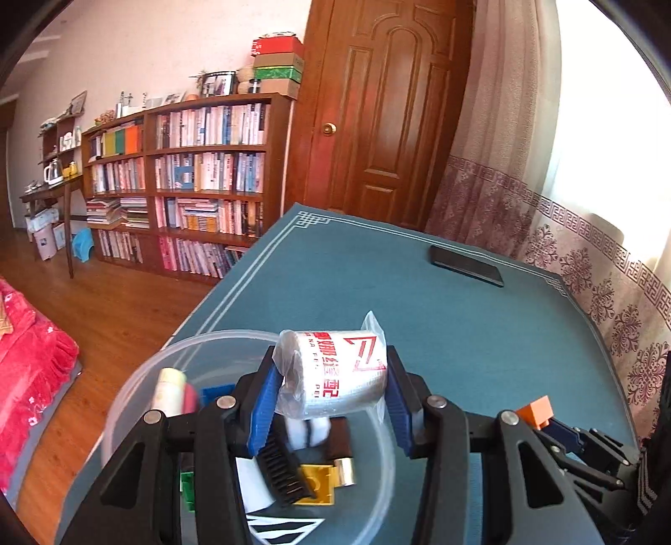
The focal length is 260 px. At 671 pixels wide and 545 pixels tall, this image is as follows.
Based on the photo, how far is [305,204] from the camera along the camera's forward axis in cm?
135.5

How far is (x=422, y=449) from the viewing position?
6.4 cm

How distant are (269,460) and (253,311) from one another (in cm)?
19.3

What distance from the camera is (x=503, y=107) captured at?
0.54m

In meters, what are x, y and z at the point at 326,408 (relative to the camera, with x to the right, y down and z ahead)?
(-0.001, 0.049, 0.096)

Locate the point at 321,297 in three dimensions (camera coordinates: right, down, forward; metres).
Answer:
(-0.012, 0.014, 0.343)

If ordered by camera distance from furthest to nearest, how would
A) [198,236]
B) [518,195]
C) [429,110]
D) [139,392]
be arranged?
1. [198,236]
2. [429,110]
3. [518,195]
4. [139,392]

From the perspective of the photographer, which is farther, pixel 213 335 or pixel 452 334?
pixel 452 334

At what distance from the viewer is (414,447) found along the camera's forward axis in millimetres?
64

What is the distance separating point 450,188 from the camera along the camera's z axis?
882 mm

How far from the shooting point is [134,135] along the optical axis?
3.377 ft

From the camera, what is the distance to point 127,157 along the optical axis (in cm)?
106.3

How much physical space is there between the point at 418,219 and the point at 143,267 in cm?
182.4

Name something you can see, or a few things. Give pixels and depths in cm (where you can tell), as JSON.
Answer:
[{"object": "clear plastic bowl", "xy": [139, 390]}, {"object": "white wrapped roll", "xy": [335, 372], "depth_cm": 9.4}, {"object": "black phone", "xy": [466, 266], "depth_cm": 45.9}]

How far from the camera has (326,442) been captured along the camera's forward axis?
0.560 feet

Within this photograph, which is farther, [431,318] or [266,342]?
[431,318]

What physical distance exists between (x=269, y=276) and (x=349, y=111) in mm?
1113

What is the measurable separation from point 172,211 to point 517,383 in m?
1.67
